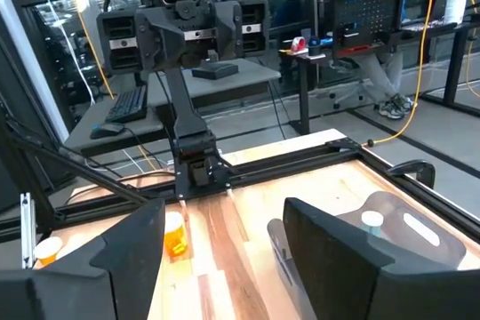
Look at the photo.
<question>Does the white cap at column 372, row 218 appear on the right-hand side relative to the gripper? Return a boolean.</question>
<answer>true</answer>
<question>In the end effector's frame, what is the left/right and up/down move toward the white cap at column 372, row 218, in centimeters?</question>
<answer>The gripper should go 22.5 cm right and 16.2 cm down.</answer>
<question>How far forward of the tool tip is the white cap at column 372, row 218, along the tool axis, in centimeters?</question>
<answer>The white cap at column 372, row 218 is 25.0 cm ahead.</answer>
